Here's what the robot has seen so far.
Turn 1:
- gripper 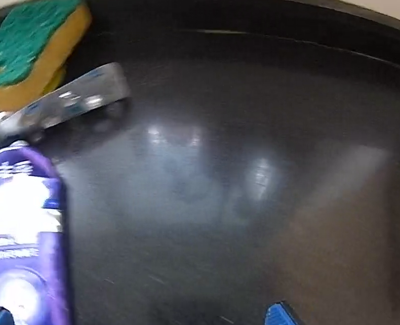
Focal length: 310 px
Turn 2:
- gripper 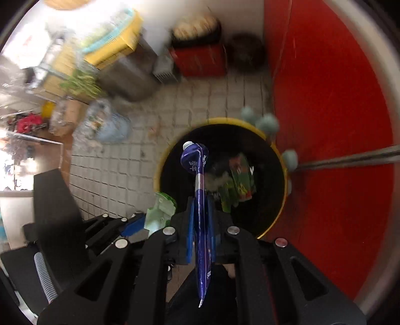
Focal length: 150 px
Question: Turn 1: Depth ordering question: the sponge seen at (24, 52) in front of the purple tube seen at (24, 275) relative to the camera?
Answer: Nope.

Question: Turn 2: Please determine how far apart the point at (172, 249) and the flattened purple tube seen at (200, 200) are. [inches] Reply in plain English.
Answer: Roughly 2.1 inches.

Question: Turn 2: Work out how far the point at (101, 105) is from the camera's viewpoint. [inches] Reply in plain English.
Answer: Around 29.4 inches.

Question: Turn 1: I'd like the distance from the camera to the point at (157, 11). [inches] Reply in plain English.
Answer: The depth is 12.1 inches.

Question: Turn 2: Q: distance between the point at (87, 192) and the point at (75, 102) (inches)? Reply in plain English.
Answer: It comes to 29.9 inches.

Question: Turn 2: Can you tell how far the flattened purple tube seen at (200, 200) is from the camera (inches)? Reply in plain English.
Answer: I'd estimate 4.5 inches.

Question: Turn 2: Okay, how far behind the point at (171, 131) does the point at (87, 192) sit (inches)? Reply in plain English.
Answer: Depth difference is 6.4 inches.

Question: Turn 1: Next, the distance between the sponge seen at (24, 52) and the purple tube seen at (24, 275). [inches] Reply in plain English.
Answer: Around 7.1 inches, point to point.

